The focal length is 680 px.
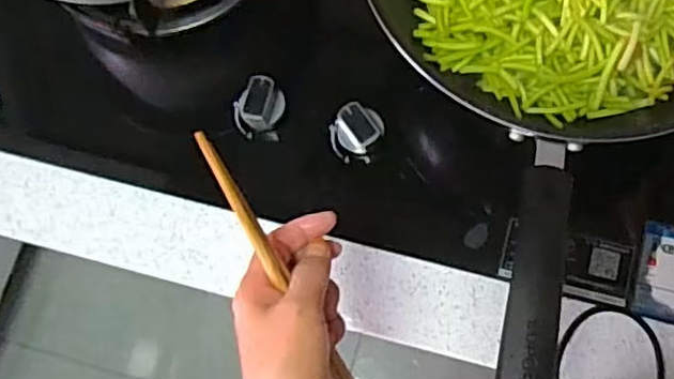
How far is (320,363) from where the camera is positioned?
37.9 centimetres

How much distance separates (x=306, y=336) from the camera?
1.226ft

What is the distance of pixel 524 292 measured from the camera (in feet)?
1.279

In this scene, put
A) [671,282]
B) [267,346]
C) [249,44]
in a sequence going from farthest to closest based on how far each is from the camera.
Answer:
[249,44], [671,282], [267,346]

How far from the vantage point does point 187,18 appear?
0.681 meters

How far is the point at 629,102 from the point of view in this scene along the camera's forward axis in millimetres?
479

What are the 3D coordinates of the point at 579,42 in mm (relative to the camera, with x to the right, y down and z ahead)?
(185, -112, 491)

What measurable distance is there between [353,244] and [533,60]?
0.729 ft

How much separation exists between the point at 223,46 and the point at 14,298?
0.879 m

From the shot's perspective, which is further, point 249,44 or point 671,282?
point 249,44

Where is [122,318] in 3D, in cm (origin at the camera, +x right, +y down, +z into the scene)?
(-43.7, 26.7, 149.5)

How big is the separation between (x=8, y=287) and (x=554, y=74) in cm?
126.0

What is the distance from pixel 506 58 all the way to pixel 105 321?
1.210 meters

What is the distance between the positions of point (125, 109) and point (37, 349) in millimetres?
801

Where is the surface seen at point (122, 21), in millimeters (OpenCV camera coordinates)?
(-194, -155, 654)

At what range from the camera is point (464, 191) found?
75.1 cm

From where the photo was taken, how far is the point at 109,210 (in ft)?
2.095

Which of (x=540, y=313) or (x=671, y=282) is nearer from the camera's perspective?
(x=540, y=313)

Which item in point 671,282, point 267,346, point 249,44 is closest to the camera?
point 267,346

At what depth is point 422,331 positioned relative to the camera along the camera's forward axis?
0.571m

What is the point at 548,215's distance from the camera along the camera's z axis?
0.398 meters

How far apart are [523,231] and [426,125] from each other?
1.219 feet
